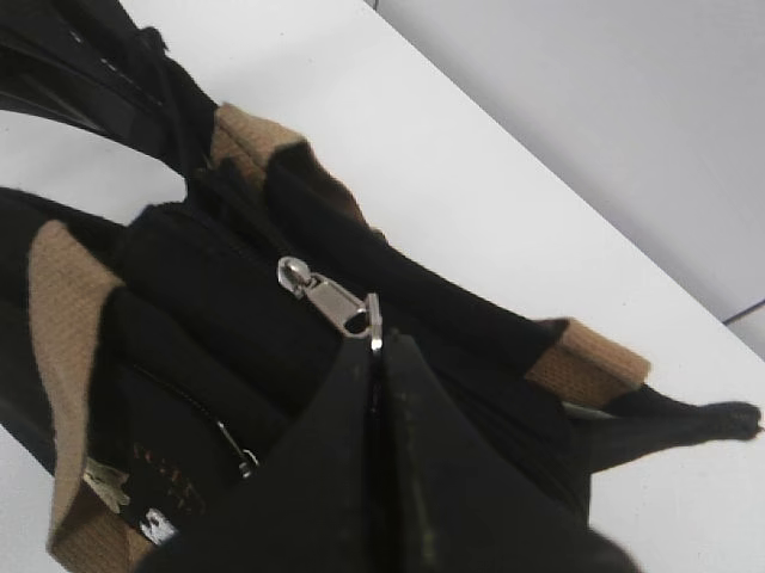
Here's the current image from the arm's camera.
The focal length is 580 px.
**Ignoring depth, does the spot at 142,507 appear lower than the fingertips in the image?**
yes

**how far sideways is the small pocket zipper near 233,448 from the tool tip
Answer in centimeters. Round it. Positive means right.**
-4

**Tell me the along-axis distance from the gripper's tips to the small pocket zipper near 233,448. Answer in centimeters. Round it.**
3

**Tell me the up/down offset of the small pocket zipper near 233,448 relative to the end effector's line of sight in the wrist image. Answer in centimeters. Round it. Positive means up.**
-4

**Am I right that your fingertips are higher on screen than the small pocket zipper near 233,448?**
yes

